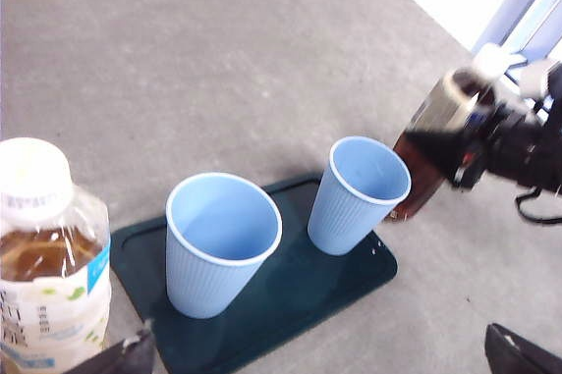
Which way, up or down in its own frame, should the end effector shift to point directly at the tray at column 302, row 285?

down

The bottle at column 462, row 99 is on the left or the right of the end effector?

right

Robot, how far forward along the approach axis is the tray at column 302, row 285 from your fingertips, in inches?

11.6

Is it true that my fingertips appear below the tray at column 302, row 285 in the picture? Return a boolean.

true

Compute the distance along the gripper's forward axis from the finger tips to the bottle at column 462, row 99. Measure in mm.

347

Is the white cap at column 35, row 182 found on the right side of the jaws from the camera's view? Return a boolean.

false

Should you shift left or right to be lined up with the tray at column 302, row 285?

left

